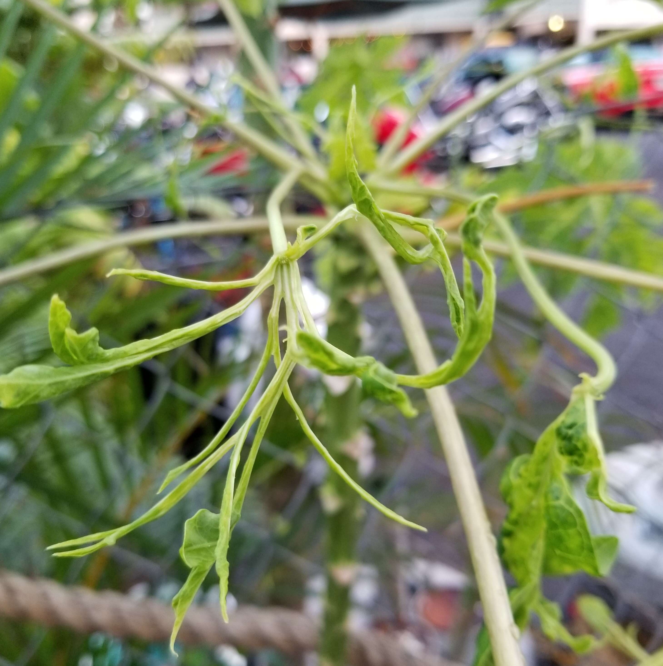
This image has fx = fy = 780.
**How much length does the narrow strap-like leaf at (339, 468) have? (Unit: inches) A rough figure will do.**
3 in.

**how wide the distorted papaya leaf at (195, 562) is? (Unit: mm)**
15 mm.

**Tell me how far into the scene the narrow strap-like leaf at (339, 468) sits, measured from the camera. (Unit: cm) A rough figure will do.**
32 cm.

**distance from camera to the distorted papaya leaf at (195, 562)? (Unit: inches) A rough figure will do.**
13 in.

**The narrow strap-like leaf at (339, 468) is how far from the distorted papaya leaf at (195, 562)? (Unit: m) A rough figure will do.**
0.08 m.

